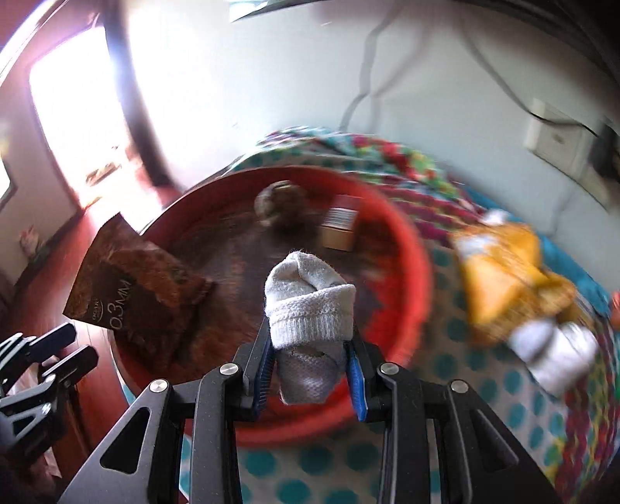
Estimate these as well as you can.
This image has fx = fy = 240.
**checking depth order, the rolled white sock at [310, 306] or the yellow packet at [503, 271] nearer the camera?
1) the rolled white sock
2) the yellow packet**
1

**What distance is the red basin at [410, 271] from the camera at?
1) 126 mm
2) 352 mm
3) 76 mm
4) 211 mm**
4

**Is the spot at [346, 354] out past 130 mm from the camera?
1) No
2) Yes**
1

